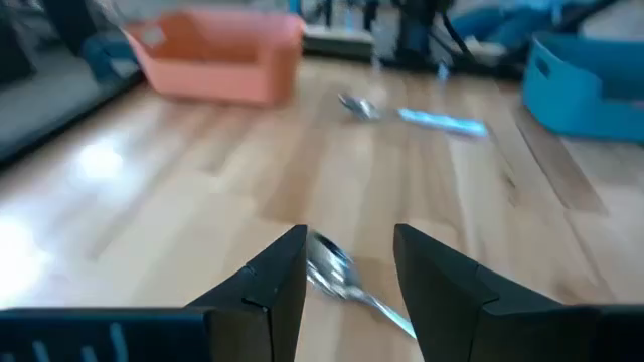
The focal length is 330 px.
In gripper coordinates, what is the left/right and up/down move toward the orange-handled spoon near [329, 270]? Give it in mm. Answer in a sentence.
In the gripper's own frame, pointing the fingers straight at the orange-handled spoon near [329, 270] calls for a shift of 7 mm left and 73 mm down.

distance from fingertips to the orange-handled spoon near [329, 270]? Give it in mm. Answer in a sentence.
Measured from the fingertips, the orange-handled spoon near [329, 270] is 115 mm away.

